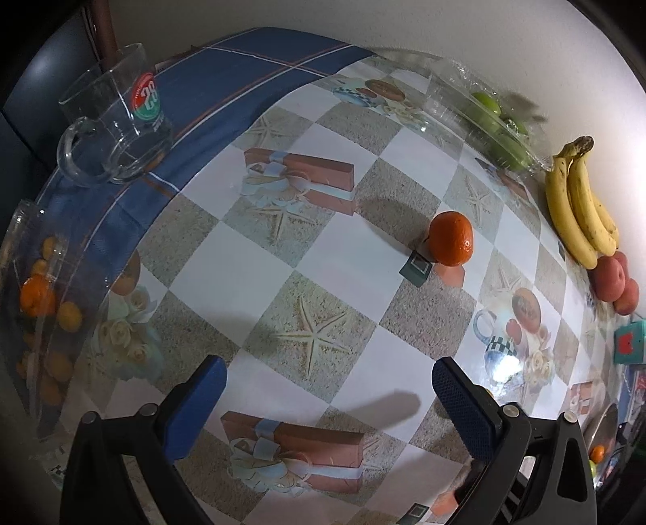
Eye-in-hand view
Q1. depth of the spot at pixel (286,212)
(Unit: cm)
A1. 17.1 cm

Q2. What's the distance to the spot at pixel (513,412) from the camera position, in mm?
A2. 60 mm

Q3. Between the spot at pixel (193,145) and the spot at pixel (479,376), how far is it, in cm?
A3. 31.6 cm

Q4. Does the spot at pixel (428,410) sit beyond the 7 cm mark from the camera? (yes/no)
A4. yes

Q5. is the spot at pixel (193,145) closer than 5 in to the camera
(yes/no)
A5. no

